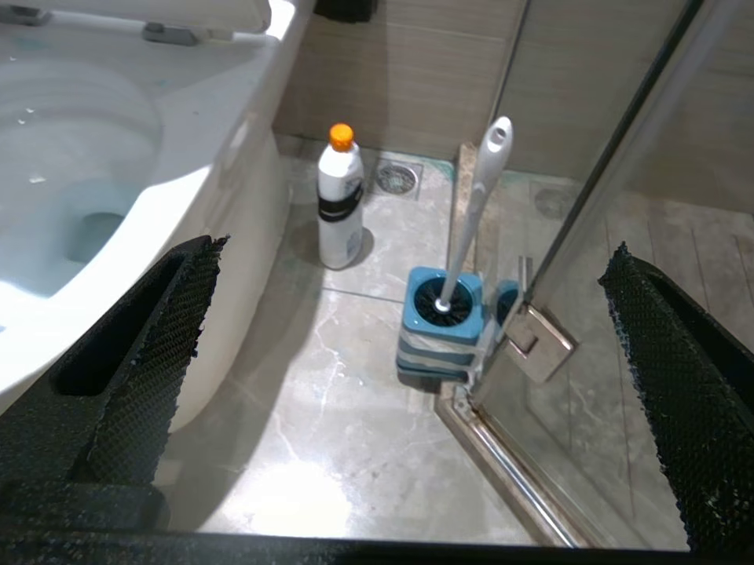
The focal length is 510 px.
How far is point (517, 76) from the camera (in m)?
0.788
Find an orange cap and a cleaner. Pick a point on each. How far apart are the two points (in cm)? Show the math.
Orange cap: pixel (342, 136), depth ≈ 68.4 cm
Cleaner: pixel (339, 167), depth ≈ 70.7 cm
Offset across the image ≈ 3.7 cm
Depth offset = 70.7 − 68.4 = 2.3 cm
Straight-line distance = √(offset across the image² + depth offset²) = √(3.7² + 2.3²) = 4.4 cm
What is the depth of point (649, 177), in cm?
30.7
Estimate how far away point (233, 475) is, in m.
0.666
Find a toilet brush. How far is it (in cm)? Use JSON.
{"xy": [444, 308], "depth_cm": 64.4}
